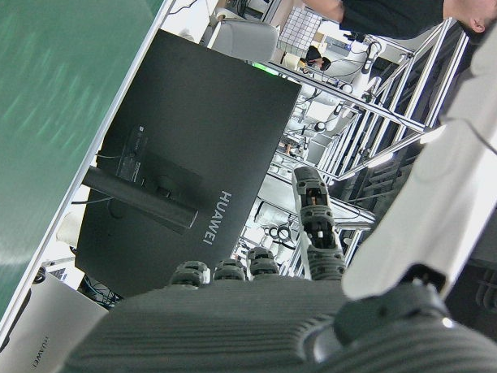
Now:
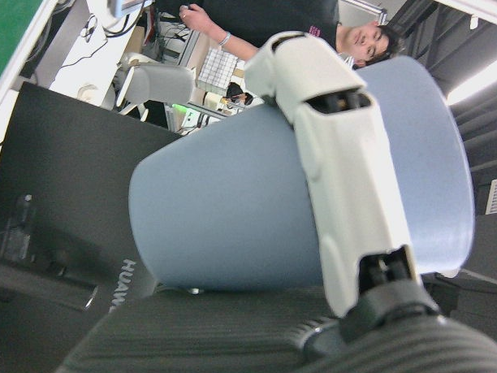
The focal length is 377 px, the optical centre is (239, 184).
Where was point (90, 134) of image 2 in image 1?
[200, 73]
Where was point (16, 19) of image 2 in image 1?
out of view
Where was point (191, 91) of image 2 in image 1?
[273, 50]
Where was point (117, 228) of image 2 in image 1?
[217, 161]
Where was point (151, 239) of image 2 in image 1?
moved
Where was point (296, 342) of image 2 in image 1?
on the gripper
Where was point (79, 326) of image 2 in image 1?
[177, 245]
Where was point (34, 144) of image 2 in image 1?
[150, 80]
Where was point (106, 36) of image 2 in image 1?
out of view
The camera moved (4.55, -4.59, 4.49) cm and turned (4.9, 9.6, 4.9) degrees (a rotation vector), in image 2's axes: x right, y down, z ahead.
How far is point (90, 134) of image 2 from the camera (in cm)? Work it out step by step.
Match in image 1: (200, 73)
Lens distortion: small
Without the rotation = (200, 73) rotated by (-4.9, -9.6, -4.9) degrees = (128, 111)
Disparity in x = 128 - 90 = 38 px
Pixels from centre = 128 - 239 = -111 px
Depth = (focal length · move right - pixels from centre · move ahead) / disparity = (377 · 4.55 - (-111) · 4.49) / 38 = (1715.35 - (-498.39)) / 38 = 2213.74 / 38 = 58.3 cm
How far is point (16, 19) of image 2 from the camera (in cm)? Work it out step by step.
Match in image 1: out of view, so can't triangulate
Depth by eye ≈ 27.2 cm
